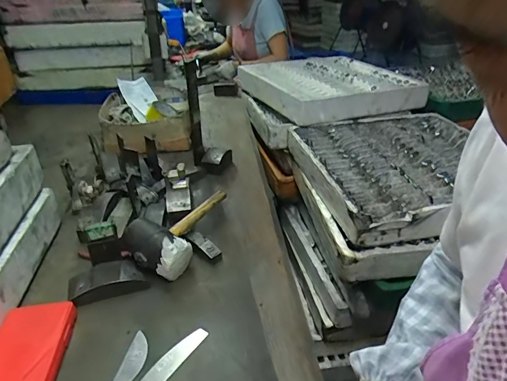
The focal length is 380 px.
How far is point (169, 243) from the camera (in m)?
0.69
